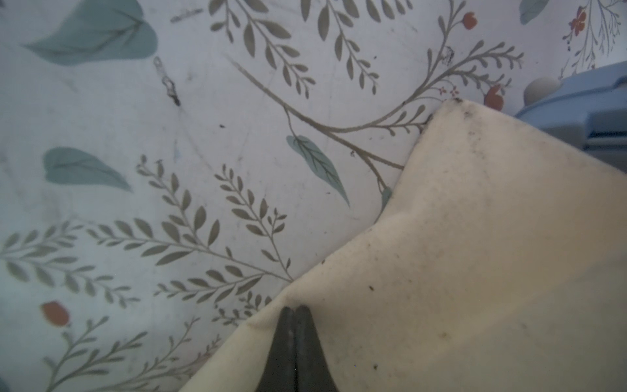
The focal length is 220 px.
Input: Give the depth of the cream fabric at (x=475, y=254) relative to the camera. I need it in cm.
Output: 10.7 cm
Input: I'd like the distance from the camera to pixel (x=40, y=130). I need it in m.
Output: 0.064 m
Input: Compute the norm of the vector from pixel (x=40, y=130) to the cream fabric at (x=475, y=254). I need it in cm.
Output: 17.4 cm
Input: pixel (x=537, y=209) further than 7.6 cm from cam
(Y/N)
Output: Y
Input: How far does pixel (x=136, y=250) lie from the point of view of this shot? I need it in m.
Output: 0.078 m
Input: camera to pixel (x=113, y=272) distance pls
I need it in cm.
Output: 7.7 cm
